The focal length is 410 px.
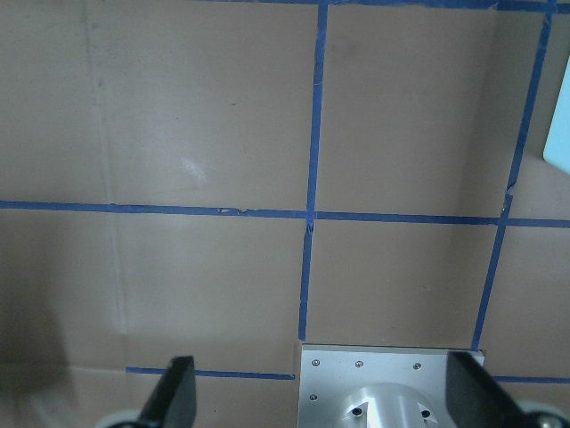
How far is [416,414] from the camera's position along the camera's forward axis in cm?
55.3

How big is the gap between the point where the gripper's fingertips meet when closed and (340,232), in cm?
35.9

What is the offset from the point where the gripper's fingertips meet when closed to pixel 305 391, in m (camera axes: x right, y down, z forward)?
(0.011, 0.197, 0.426)

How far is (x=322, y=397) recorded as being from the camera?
23.16 inches

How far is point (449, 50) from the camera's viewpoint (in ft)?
1.442

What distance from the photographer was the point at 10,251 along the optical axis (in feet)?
1.747

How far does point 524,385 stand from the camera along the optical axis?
588 mm

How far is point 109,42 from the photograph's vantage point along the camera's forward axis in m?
0.444

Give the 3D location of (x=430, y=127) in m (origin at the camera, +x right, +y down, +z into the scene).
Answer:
(0.159, -0.095, 0.468)

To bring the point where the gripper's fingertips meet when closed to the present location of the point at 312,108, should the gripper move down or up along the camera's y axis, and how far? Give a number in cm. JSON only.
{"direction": "up", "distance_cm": 17.6}

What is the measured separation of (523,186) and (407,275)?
174mm

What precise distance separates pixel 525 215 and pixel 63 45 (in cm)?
56.8

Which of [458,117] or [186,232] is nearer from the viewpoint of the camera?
[458,117]

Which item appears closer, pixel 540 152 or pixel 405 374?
pixel 540 152

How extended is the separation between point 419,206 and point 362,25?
0.217m

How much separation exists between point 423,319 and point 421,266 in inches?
3.19

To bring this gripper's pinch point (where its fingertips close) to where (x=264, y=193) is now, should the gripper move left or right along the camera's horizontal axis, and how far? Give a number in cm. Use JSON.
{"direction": "left", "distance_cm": 4.3}

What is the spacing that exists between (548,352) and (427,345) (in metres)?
0.168

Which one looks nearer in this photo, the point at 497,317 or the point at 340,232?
the point at 340,232

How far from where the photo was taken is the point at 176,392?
12.2cm

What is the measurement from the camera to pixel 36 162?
0.492 meters

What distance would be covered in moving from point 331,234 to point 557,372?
38.8 centimetres

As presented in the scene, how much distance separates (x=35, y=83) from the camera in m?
0.460

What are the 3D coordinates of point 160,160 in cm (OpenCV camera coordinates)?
(-15.3, -5.9, 48.7)

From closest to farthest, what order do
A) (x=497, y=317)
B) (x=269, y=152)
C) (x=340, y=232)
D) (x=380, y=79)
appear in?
(x=380, y=79)
(x=269, y=152)
(x=340, y=232)
(x=497, y=317)

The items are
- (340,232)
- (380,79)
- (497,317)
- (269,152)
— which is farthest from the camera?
(497,317)

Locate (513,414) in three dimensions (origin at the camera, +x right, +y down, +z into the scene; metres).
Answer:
(0.059, 0.054, 0.109)
